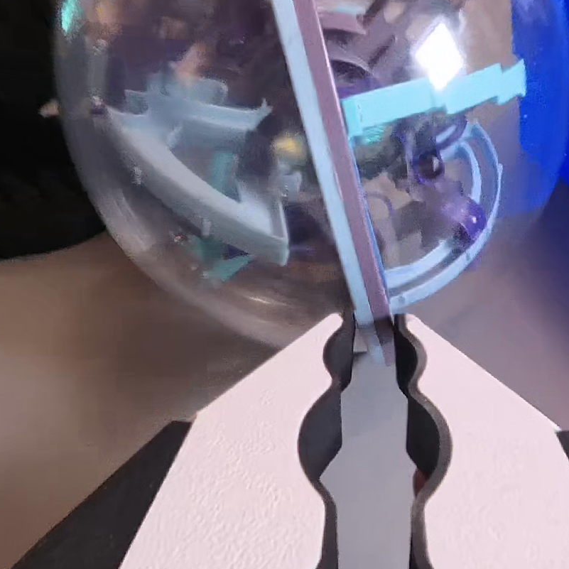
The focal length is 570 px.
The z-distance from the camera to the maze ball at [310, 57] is 12.1 cm.
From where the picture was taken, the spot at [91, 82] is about 15.5 cm away.
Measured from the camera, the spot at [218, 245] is 15.1 cm away.
